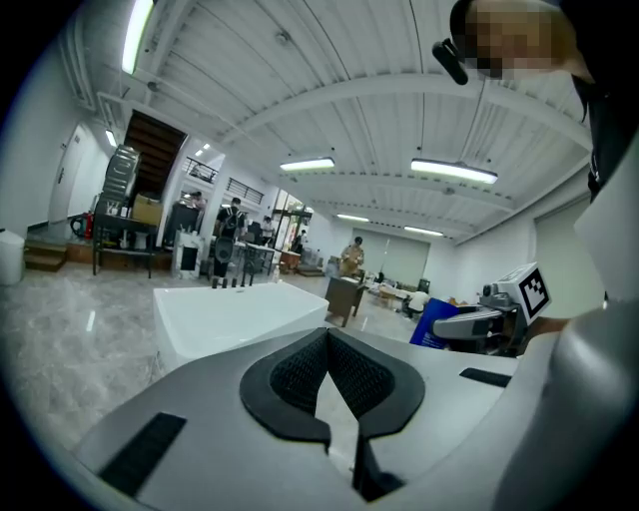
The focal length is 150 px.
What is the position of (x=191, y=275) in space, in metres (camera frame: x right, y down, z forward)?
(-2.428, 0.421, 2.242)

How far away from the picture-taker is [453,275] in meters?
3.981

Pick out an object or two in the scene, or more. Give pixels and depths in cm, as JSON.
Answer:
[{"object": "bathtub", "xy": [231, 314], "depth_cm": 87.8}]

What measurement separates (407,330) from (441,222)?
10.476 feet

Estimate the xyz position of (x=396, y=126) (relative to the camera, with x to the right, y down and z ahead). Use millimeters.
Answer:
(961, -1675, 1534)

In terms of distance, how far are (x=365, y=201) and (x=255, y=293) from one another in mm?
4061

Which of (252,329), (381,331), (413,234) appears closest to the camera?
(252,329)

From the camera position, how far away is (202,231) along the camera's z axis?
2.690 meters

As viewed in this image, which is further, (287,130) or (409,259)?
(409,259)

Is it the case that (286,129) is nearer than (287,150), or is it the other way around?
(286,129)

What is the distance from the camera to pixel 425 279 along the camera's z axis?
172.95 inches

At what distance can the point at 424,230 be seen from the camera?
4.179 meters

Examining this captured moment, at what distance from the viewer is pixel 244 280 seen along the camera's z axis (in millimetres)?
1410

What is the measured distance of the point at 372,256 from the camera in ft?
16.229

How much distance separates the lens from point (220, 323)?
73.9 cm

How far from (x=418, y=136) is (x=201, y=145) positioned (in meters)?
6.087

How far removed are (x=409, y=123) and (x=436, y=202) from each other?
7.549 ft

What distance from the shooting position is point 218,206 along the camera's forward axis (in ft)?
9.304
